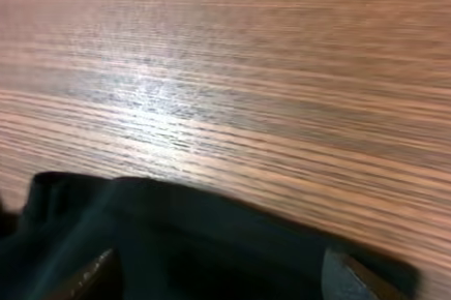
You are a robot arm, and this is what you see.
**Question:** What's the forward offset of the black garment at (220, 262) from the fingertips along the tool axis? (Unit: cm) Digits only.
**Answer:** 1.7

